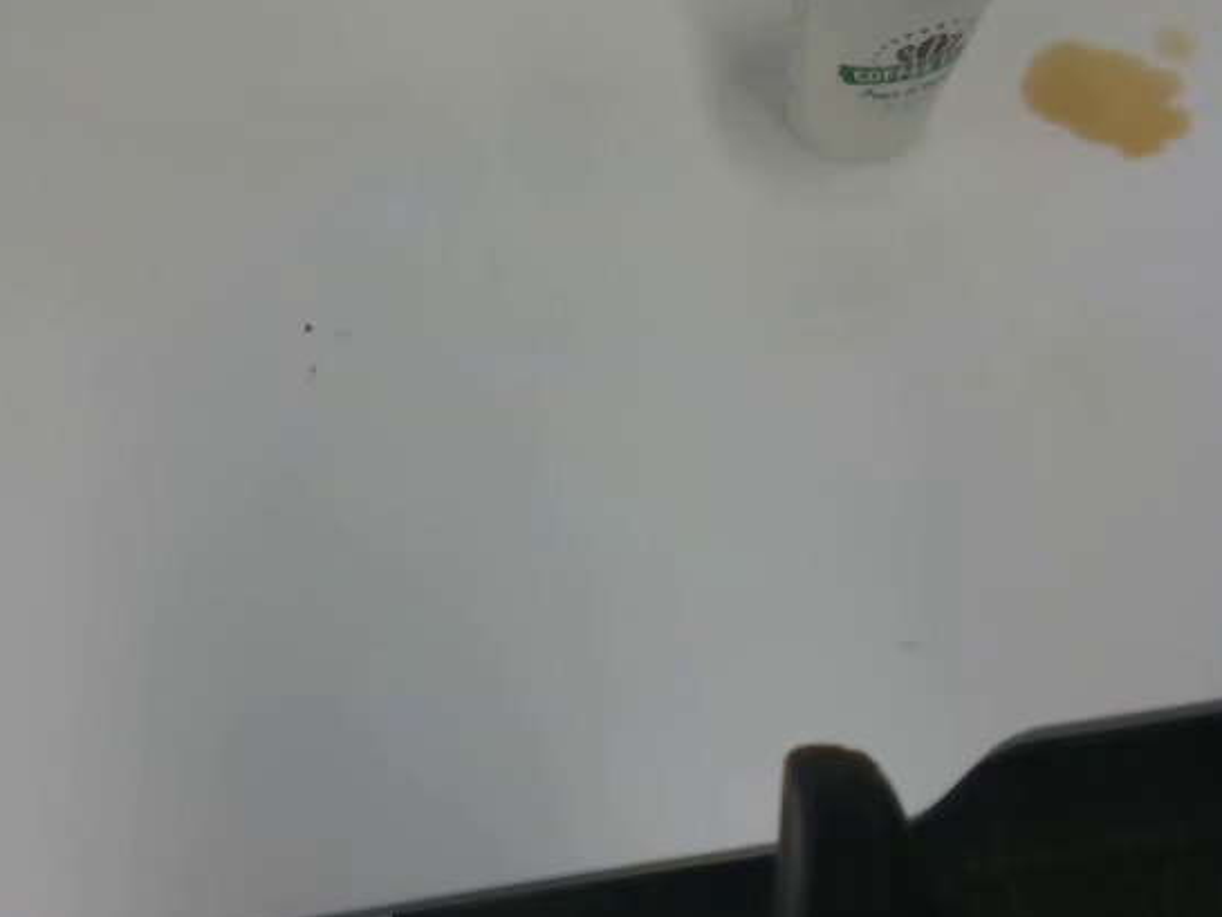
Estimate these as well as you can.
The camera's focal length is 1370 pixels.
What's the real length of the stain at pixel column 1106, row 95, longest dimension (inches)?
My estimate is 2.8 inches.
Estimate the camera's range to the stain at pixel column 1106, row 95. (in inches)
It's about 23.9 inches away.
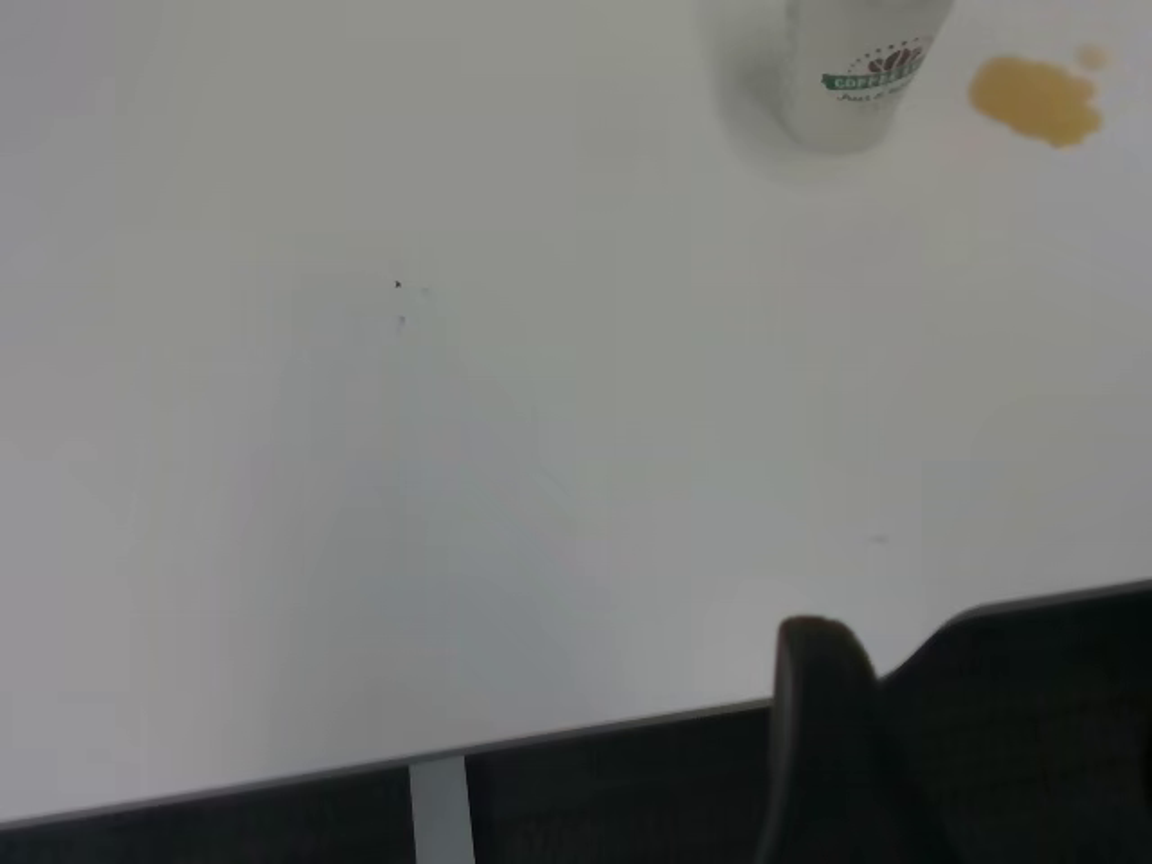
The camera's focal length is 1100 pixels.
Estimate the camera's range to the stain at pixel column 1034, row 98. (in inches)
It's about 24.0 inches away.
